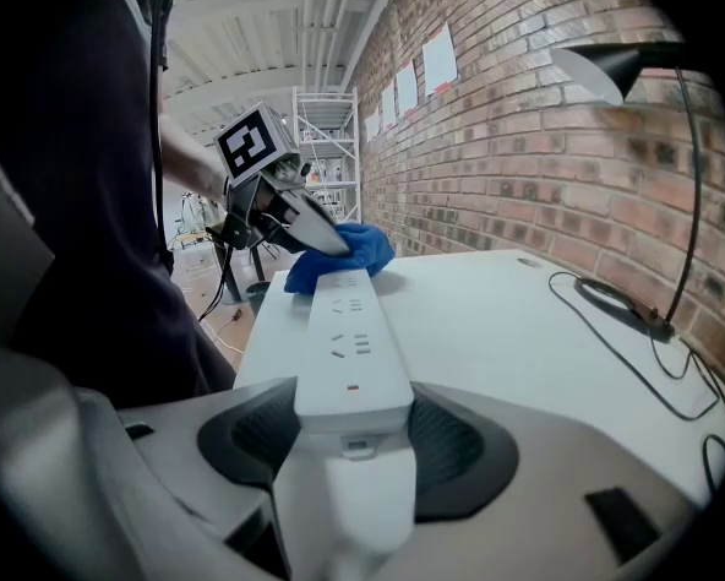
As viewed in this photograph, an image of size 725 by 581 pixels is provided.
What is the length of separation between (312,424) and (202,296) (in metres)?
2.427

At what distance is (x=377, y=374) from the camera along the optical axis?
0.099 m

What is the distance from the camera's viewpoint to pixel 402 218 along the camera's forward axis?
41.59 inches

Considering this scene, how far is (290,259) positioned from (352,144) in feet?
5.958

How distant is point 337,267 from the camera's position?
0.692 ft

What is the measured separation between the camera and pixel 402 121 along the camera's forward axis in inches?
30.95

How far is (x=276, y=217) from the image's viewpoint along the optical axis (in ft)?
0.586

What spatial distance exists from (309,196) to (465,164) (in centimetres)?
61.0

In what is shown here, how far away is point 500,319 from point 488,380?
9.0 centimetres

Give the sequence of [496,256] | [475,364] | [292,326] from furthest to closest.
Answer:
[496,256]
[292,326]
[475,364]

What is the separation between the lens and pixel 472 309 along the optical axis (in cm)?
19.2

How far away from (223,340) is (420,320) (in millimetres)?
1506

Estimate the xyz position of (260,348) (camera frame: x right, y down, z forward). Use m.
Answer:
(-0.088, 0.051, 0.144)

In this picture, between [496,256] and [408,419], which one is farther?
[496,256]

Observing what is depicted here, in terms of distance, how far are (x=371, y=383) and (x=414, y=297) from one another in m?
0.143

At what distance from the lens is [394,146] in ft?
3.048

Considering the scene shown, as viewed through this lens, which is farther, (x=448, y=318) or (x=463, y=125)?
(x=463, y=125)

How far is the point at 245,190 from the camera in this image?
146 millimetres

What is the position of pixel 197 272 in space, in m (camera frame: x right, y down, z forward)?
(-2.591, -0.267, 2.316)

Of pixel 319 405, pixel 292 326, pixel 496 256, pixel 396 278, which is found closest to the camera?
pixel 319 405

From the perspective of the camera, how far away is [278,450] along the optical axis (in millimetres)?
76

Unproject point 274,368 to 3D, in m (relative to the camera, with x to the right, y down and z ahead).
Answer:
(-0.066, 0.060, 0.127)

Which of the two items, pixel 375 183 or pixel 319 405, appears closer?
pixel 319 405
